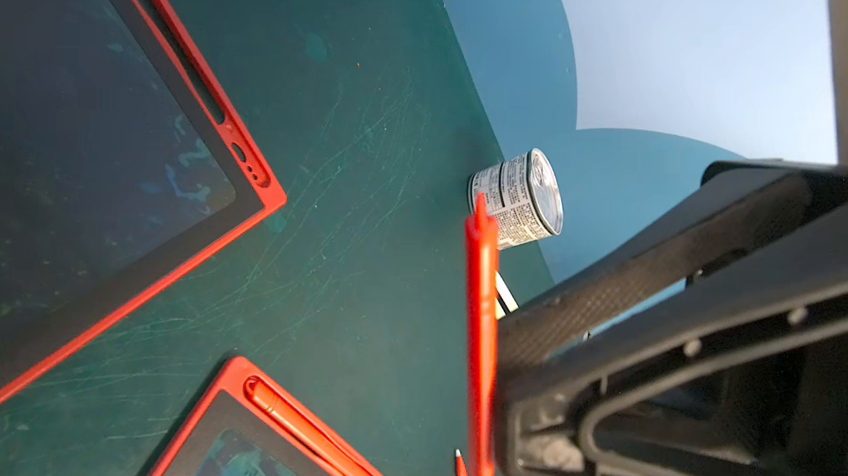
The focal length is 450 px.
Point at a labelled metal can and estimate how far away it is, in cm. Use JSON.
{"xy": [518, 183], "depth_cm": 36.6}
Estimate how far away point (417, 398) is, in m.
0.277
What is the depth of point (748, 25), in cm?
43.0
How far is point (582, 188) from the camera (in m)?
0.534
